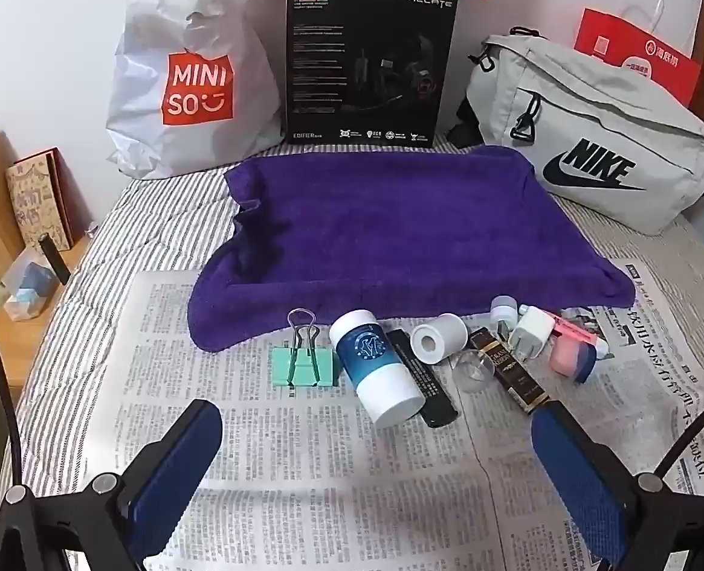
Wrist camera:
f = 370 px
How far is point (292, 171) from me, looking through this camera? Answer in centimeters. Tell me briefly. The distance between the lens and point (292, 171) is 39.9cm.
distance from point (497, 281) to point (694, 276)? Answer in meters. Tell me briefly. The Euclidean distance from point (497, 281) to point (694, 276) measures 0.362m.
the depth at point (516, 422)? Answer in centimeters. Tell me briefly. The camera sees point (516, 422) at a depth of 22.6cm.
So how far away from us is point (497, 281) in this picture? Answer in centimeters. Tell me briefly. Point (497, 281) lies at roughly 27.5cm from the camera.
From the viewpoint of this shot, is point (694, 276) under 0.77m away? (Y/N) Y
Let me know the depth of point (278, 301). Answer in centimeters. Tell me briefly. The camera is separated from point (278, 301) by 26.4cm.
